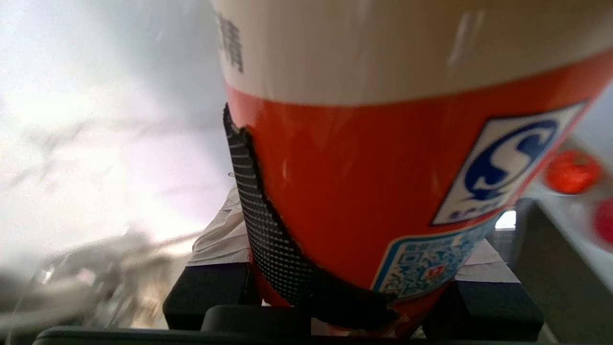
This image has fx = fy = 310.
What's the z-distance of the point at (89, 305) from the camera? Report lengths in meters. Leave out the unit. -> 0.544
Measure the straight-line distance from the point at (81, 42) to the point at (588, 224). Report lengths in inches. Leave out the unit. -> 30.4
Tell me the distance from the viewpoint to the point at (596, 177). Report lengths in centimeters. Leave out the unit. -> 55.0
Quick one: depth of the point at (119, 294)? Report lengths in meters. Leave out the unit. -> 0.550
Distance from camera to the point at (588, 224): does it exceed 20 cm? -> Yes.
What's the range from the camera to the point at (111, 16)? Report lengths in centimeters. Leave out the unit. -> 27.7
